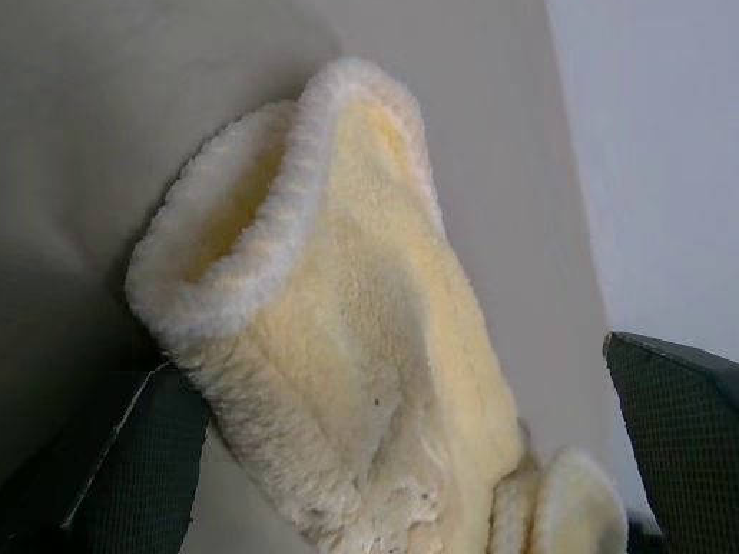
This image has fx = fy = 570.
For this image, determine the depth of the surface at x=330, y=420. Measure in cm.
Maybe 10.0 cm.
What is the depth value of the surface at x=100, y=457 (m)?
It's 0.061 m away.
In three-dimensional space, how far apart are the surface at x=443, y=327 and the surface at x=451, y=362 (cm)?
Estimated: 1.5 cm.
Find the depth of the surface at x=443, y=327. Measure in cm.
16.8 cm or so.
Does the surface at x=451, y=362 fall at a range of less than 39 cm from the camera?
Yes.
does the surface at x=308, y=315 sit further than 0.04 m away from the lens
Yes.
